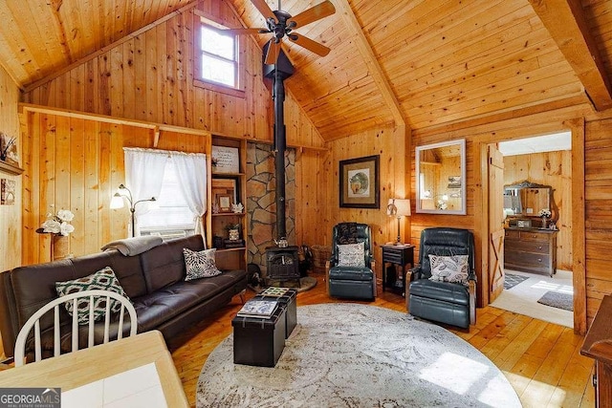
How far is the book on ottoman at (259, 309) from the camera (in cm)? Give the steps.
Edge pixels: (236, 314), (278, 301)
Actual size ≈ 39.2 cm
Size in pixels = √((278 - 236)² + (314 - 301)²) = 44 px
Focal length ≈ 280 px
Depth = focal length × actual size / size in pixels = 280 × 39.2 / 44 = 249.5 cm
